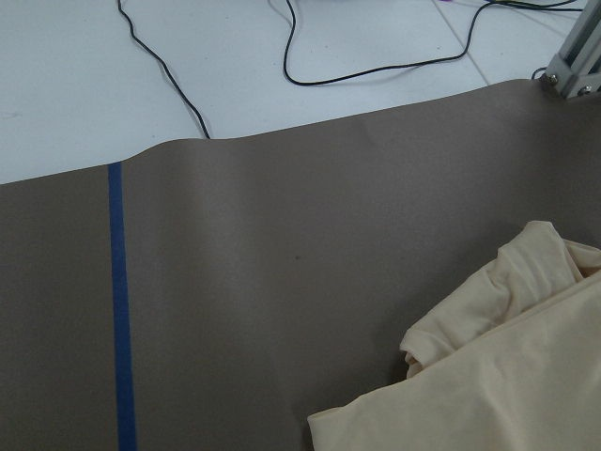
1. Out of pixel [167, 76] and pixel [147, 426], which is closer in?
pixel [147, 426]
2. Out of pixel [436, 265] and pixel [556, 60], which is closer in?
pixel [436, 265]
3. Out of pixel [33, 230] and pixel [24, 345], which is closer in?
pixel [24, 345]
